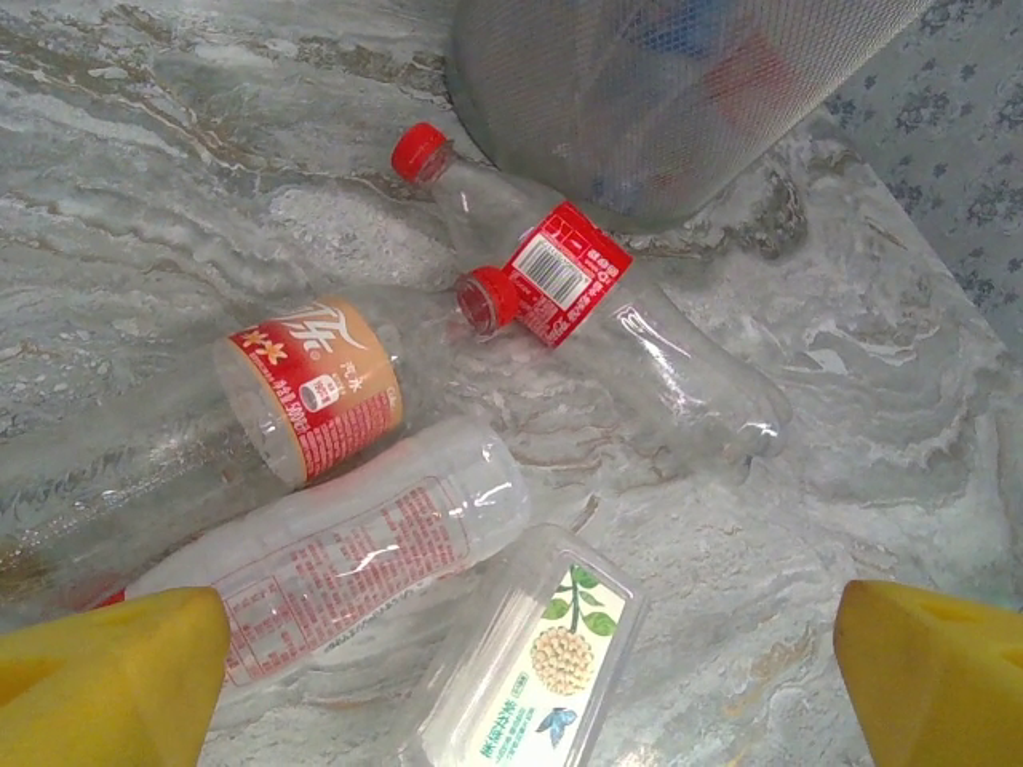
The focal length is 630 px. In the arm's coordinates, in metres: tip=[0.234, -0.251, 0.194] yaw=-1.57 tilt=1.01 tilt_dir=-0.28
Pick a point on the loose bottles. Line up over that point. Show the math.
Loose bottles: pixel (552, 277)
Going straight down, the gripper lands at: (338, 685)
Error right in the image ≈ 0.066 m
Error up in the image ≈ 0.173 m
Image right, in the arm's axes = (cos(yaw), sin(yaw)) = (cos(-1.57), sin(-1.57)) = (0.001, -1.000)
Image up, in the arm's axes = (-sin(yaw), cos(yaw)) = (1.000, 0.001)
Move = error right × image right + error up × image up = 0.066 × (0.001, -1.000) + 0.173 × (1.000, 0.001) = (0.173, -0.066) m
New position = tip + move = (0.234, -0.251) + (0.173, -0.066) = (0.407, -0.317) m
Length of the move = √(0.173² + (-0.066)²) = 0.185 m
Lined up before the move (within 0.02 m)? 0.185 ≥ 0.02, so no
